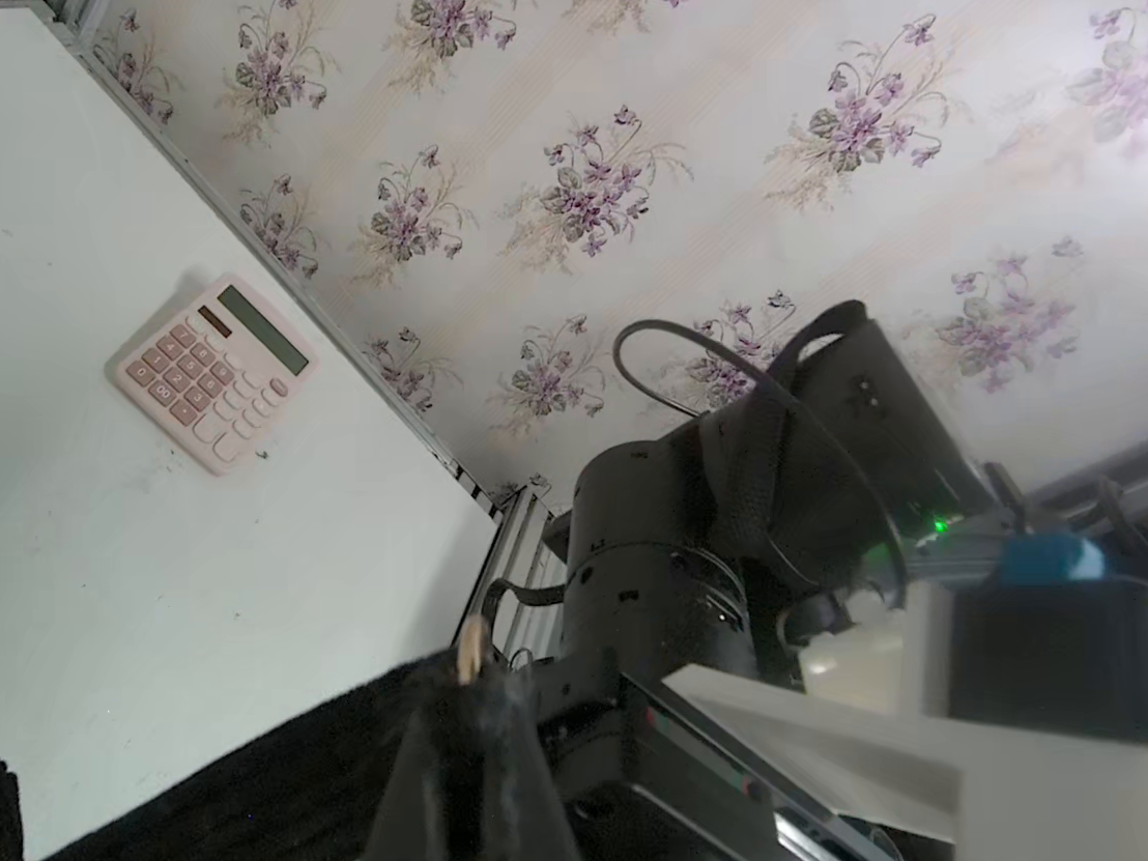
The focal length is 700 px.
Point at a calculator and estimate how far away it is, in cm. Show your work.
Position in the image: (214, 371)
Opposite edges: (161, 428), (272, 309)
Apparent size = √((272 − 161)² + (428 − 309)²) = 163 px
Physical size ≈ 14.7 cm
Distance from the camera = focal length × physical size / apparent size = 700 × 14.7 / 163 = 63.1 cm
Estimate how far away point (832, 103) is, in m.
0.62
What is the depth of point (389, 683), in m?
0.11
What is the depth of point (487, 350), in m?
0.81
